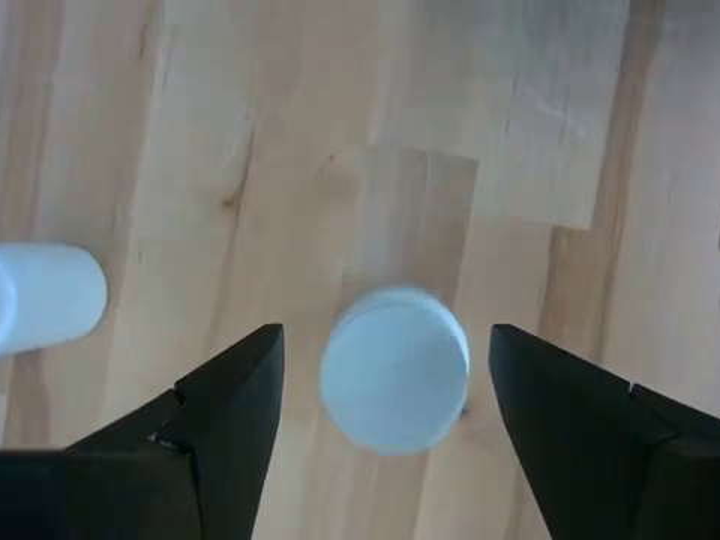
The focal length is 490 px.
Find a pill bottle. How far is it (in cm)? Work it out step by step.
Pixel: (396, 369)
Endpoints: (320, 370), (468, 370)
Size in pixels = 468 - 320 = 148 px
Actual size ≈ 3.6 cm
Distance = focal length * actual size / size in pixels = 490 * 3.6 / 148 = 11.9 cm
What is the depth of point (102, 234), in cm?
20.2
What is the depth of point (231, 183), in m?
0.195
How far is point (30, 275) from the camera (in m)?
0.163
